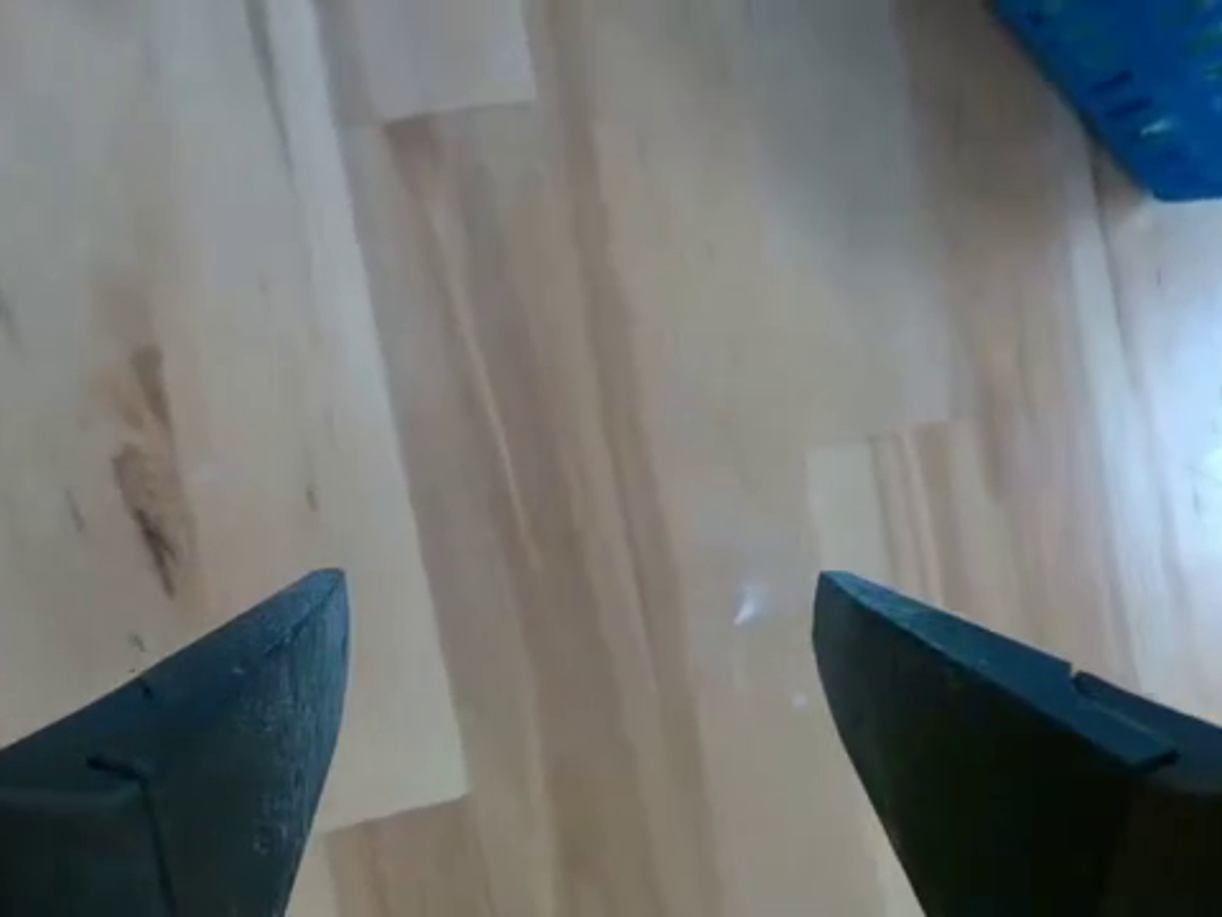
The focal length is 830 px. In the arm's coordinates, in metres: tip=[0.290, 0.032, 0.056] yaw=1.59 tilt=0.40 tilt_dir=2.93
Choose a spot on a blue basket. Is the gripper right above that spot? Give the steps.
Blue basket: pixel (1182, 75)
Going straight down, the gripper lands at: (533, 558)
Error right in the picture: about 0.131 m
Error up in the picture: about 0.100 m
Picture right, in the arm's axes = (cos(yaw), sin(yaw)) = (cos(1.59), sin(1.59)) = (-0.019, 1.000)
Picture up, in the arm's axes = (-sin(yaw), cos(yaw)) = (-1.000, -0.019)
Move = error right * picture right + error up * picture up = 0.131 * (-0.019, 1.000) + 0.100 * (-1.000, -0.019) = (-0.102, 0.129) m
Target = tip + move = (0.290, 0.032) + (-0.102, 0.129) = (0.188, 0.161) m
Distance to move = sqrt((-0.102)^2 + 0.129^2) = 0.164 m
Lined up (within 0.02 m)? 0.164 >= 0.02, so no
